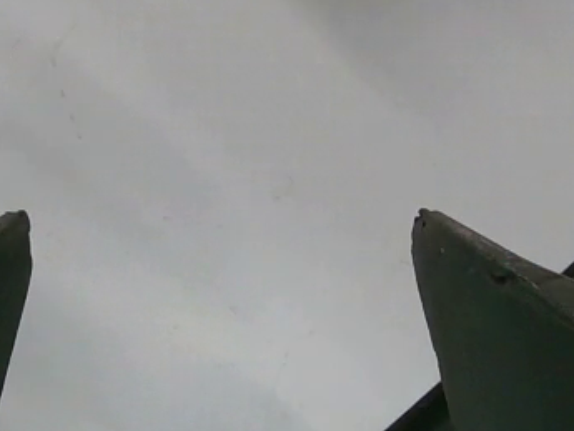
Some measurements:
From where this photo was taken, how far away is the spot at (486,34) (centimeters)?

Around 35.6 cm.

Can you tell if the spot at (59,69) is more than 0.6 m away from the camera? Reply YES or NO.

NO.

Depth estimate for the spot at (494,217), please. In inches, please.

Around 15.3 in.

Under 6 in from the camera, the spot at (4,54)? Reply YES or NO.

NO.

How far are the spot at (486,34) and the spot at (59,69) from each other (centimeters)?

Around 24.3 cm.

